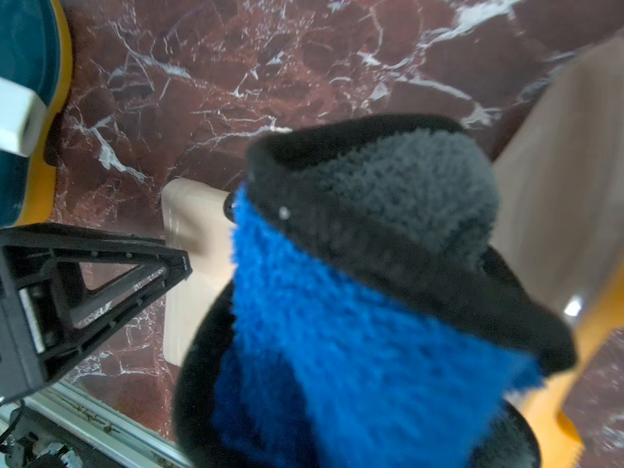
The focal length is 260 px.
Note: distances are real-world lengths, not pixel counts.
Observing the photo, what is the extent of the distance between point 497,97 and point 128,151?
33.3 centimetres

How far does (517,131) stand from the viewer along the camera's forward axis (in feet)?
0.57

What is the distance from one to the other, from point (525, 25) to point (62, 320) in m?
0.32

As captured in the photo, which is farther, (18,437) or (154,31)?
(18,437)

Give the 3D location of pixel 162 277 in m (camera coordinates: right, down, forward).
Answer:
(-0.093, 0.025, 0.166)

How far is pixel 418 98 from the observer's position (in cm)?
19.3

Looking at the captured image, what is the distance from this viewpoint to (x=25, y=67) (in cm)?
26.1

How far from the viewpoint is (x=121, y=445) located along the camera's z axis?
300 mm

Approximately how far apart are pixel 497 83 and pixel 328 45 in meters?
0.13

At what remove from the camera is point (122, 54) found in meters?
0.27

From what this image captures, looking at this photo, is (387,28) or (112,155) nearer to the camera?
(387,28)

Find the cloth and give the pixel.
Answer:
[354,284]

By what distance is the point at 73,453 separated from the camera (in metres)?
0.30

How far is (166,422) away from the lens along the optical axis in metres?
0.27

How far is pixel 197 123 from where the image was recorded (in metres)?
0.25

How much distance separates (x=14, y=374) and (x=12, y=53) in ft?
0.99

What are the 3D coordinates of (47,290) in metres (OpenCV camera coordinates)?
(-0.123, 0.024, 0.125)

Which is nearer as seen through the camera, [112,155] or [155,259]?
[155,259]
